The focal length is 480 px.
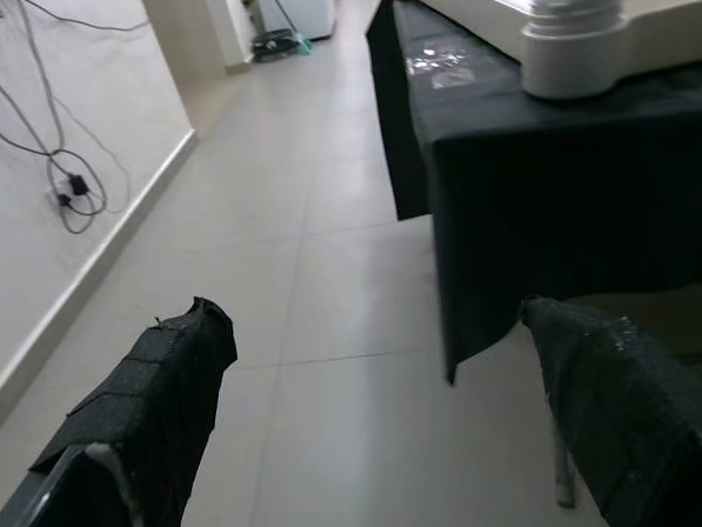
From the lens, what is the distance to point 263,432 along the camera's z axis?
963 millimetres

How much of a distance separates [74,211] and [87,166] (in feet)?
0.550

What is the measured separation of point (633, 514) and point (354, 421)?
3.014 ft

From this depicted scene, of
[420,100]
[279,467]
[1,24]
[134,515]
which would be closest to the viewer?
[134,515]

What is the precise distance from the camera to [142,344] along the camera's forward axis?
8.5cm

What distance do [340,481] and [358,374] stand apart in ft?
0.759

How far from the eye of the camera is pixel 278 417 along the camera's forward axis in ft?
3.229

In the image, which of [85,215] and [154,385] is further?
[85,215]

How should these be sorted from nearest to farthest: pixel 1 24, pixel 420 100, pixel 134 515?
pixel 134 515 < pixel 420 100 < pixel 1 24

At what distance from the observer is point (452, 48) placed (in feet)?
1.494

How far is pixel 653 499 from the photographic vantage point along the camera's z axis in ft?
0.219

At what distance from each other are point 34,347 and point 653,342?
143.7 cm

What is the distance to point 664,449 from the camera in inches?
2.54

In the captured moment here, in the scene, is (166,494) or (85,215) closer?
(166,494)

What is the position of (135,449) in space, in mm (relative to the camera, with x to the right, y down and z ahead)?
(-29, 25, 65)

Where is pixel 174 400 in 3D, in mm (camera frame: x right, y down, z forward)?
(-28, 22, 75)

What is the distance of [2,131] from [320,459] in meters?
1.109

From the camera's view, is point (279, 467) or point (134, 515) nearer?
point (134, 515)

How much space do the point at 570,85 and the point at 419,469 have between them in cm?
73.1

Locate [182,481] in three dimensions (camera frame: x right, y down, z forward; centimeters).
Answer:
(-2.8, 3.6, 8.0)

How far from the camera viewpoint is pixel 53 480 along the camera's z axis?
62 millimetres

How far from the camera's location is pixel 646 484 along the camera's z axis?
6.8 cm

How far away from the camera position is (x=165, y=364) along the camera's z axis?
0.077 meters
